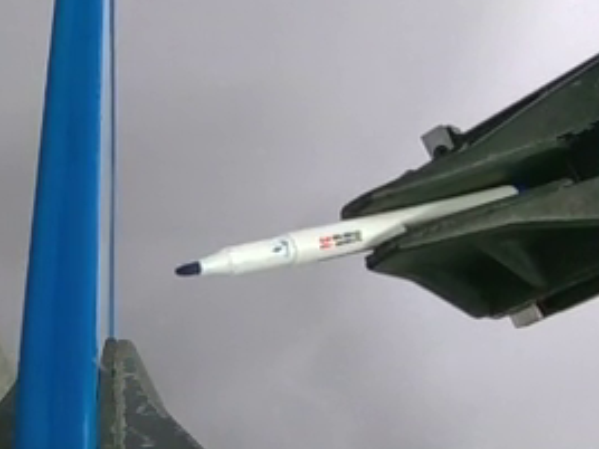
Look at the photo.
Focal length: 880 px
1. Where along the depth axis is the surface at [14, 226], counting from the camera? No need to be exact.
Looks like 75 cm.
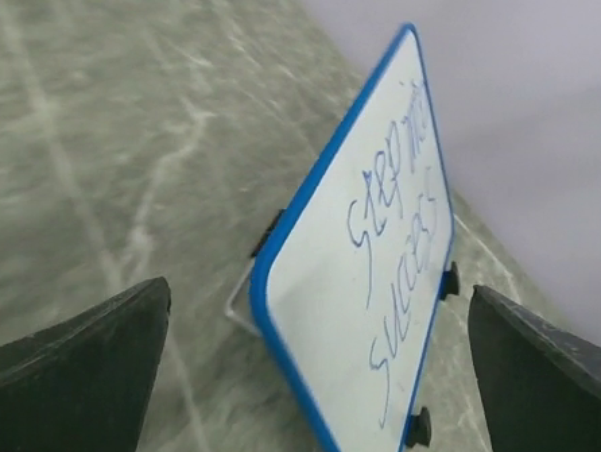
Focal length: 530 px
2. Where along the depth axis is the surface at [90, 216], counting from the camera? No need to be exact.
Looks like 35 cm.
